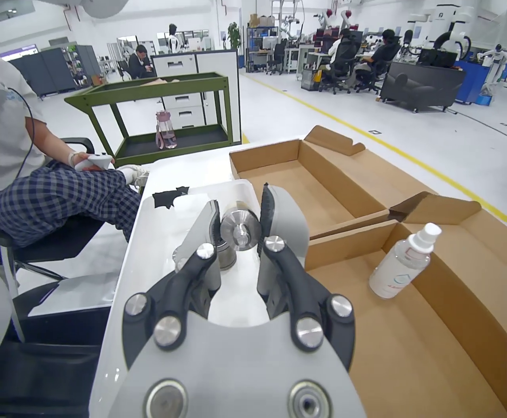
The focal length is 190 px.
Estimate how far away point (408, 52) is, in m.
2.84
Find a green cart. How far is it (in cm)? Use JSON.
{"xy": [177, 89], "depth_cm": 84.4}
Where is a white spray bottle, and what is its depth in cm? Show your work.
Location: (401, 264)
Edge pixels: (393, 246), (419, 273)
Size in pixels = √((419 − 393)² + (273 − 246)²) = 37 px
True size ≈ 4.1 cm
Distance = focal length × true size ÷ size in pixels = 190 × 4.1 ÷ 37 = 21.1 cm
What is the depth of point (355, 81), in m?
3.65
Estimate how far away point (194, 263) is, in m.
0.08
